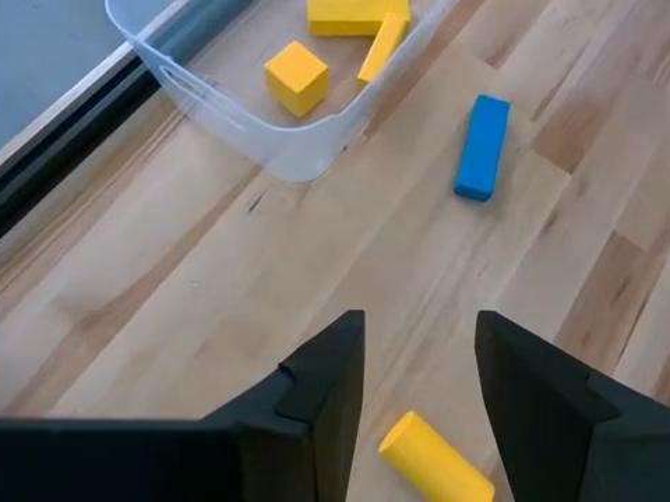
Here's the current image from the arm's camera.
Which way is the yellow cylinder @ (433, 458), left or right of the gripper jaws?
Right
After going 52 millimeters forward, am I still short of the yellow cylinder @ (433, 458)?
Yep
